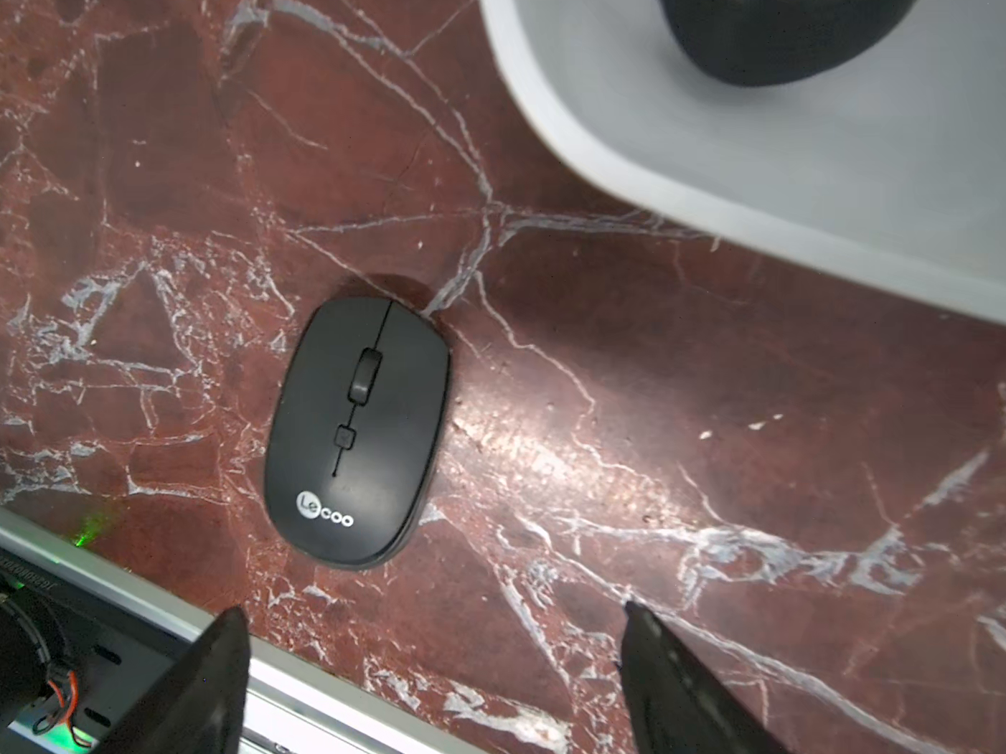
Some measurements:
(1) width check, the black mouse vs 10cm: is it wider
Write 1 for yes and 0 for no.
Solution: 0
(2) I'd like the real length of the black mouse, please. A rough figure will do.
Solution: Measured along its longest side, the black mouse is about 9cm.
